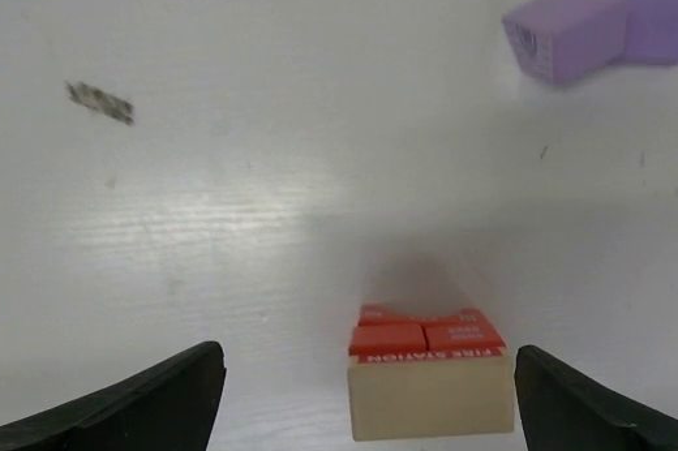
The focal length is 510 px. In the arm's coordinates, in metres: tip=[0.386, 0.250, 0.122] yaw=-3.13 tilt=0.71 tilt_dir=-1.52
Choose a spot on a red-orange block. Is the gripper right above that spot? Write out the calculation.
Red-orange block: at (370, 339)
Going straight down, the gripper lands at: (384, 296)
Gap right in the picture ~ -0.003 m
Gap up in the picture ~ -0.008 m
Picture right, in the arm's axes = (cos(yaw), sin(yaw)) = (cos(-3.13), sin(-3.13)) = (-1.000, -0.012)
Picture up, in the arm's axes = (-sin(yaw), cos(yaw)) = (0.012, -1.000)
Move = gap right * picture right + gap up * picture up = -0.003 * (-1.000, -0.012) + (-0.008) * (0.012, -1.000) = (0.003, 0.008) m
New position = tip + move = (0.386, 0.250) + (0.003, 0.008) = (0.389, 0.258) m
Length of the move = sqrt(0.003**2 + 0.008**2) = 0.009 m
Lined up (within 0.02 m)? 0.009 < 0.02, so yes
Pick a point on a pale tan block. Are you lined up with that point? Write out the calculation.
Pale tan block: at (460, 395)
Going straight down, the gripper lands at: (384, 296)
Gap right in the picture ~ 0.031 m
Gap up in the picture ~ -0.023 m
Picture right, in the arm's axes = (cos(yaw), sin(yaw)) = (cos(-3.13), sin(-3.13)) = (-1.000, -0.012)
Picture up, in the arm's axes = (-sin(yaw), cos(yaw)) = (0.012, -1.000)
Move = gap right * picture right + gap up * picture up = 0.031 * (-1.000, -0.012) + (-0.023) * (0.012, -1.000) = (-0.031, 0.023) m
New position = tip + move = (0.386, 0.250) + (-0.031, 0.023) = (0.355, 0.273) m
Length of the move = sqrt((-0.031)**2 + 0.023**2) = 0.039 m
Lined up (within 0.02 m)? 0.039 >= 0.02, so no
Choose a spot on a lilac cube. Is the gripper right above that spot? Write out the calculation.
Lilac cube: at (565, 34)
Going straight down, the gripper lands at: (384, 296)
Gap right in the picture ~ 0.068 m
Gap up in the picture ~ 0.106 m
Picture right, in the arm's axes = (cos(yaw), sin(yaw)) = (cos(-3.13), sin(-3.13)) = (-1.000, -0.012)
Picture up, in the arm's axes = (-sin(yaw), cos(yaw)) = (0.012, -1.000)
Move = gap right * picture right + gap up * picture up = 0.068 * (-1.000, -0.012) + 0.106 * (0.012, -1.000) = (-0.067, -0.107) m
New position = tip + move = (0.386, 0.250) + (-0.067, -0.107) = (0.319, 0.143) m
Length of the move = sqrt((-0.067)**2 + (-0.107)**2) = 0.126 m
Lined up (within 0.02 m)? 0.126 >= 0.02, so no
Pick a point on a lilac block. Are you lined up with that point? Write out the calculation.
Lilac block: at (660, 11)
Going straight down, the gripper lands at: (384, 296)
Gap right in the picture ~ 0.117 m
Gap up in the picture ~ 0.127 m
Picture right, in the arm's axes = (cos(yaw), sin(yaw)) = (cos(-3.13), sin(-3.13)) = (-1.000, -0.012)
Picture up, in the arm's axes = (-sin(yaw), cos(yaw)) = (0.012, -1.000)
Move = gap right * picture right + gap up * picture up = 0.117 * (-1.000, -0.012) + 0.127 * (0.012, -1.000) = (-0.115, -0.128) m
New position = tip + move = (0.386, 0.250) + (-0.115, -0.128) = (0.271, 0.122) m
Length of the move = sqrt((-0.115)**2 + (-0.128)**2) = 0.172 m
Lined up (within 0.02 m)? 0.172 >= 0.02, so no
